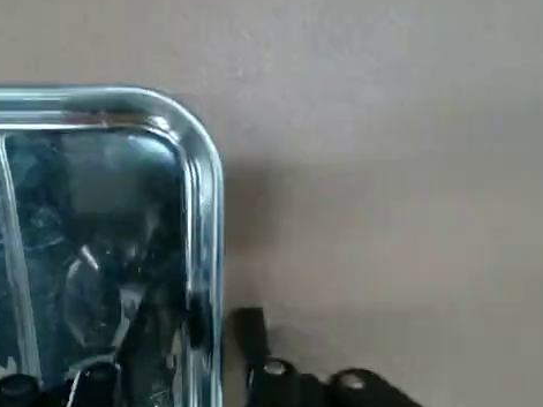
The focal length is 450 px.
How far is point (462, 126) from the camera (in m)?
0.152
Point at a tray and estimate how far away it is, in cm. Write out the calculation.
Position in the image: (22, 211)
Edge pixels: (39, 89), (39, 376)
Apparent size = 376 - 89 = 287 px
True size: about 9.4 cm
Depth = focal length * true size / apparent size = 450 * 9.4 / 287 = 14.7 cm
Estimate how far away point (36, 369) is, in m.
0.147
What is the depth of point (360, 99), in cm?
15.1
